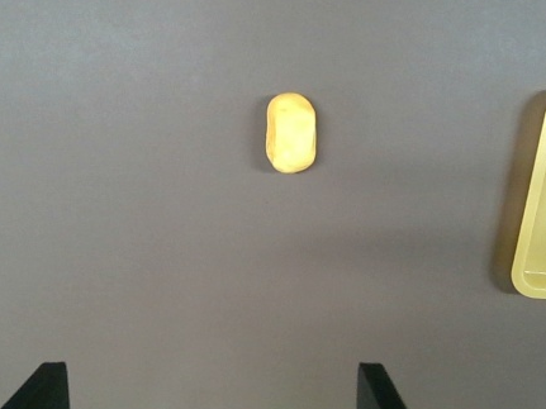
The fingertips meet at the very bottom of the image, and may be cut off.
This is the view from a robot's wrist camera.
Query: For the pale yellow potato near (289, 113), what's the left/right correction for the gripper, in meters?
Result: Right 0.061 m.
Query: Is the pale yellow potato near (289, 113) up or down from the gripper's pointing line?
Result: Up.
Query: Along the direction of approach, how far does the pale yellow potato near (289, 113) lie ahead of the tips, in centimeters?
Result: 40.7 cm.
